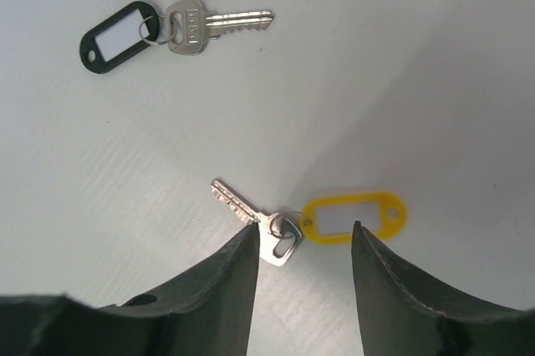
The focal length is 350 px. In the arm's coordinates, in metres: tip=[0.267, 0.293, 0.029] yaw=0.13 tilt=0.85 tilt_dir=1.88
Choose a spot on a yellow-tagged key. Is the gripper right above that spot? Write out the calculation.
Yellow-tagged key: at (329, 217)
Spot straight below the gripper: (312, 226)
Offset right in the image: about 0.009 m
Offset up in the image: about 0.005 m
Image right, in the arm's axes = (cos(yaw), sin(yaw)) = (cos(0.13), sin(0.13)) = (0.992, 0.130)
Image up, in the arm's axes = (-sin(yaw), cos(yaw)) = (-0.130, 0.992)
Move = offset right * image right + offset up * image up = 0.009 * (0.992, 0.130) + 0.005 * (-0.130, 0.992) = (0.008, 0.006) m
Target = tip + move = (0.267, 0.293) + (0.008, 0.006) = (0.275, 0.299) m
Length of the move = sqrt(0.008^2 + 0.006^2) = 0.010 m
Lined up (within 0.02 m)? 0.010 < 0.02, so yes
